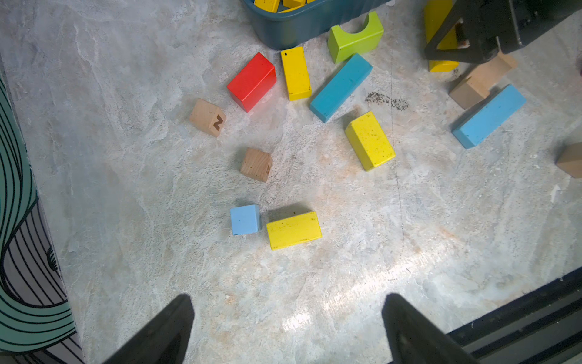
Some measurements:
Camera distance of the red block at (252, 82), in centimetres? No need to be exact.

Somewhere near 25 centimetres.

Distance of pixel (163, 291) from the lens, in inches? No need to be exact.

Close to 10 inches.

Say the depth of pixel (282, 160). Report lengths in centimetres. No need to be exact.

27 centimetres, roughly.

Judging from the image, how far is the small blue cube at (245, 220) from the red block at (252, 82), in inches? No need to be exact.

It comes to 6 inches.

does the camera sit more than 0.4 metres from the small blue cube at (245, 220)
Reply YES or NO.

NO.

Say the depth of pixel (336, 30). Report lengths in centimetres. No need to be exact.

About 25 centimetres from the camera.

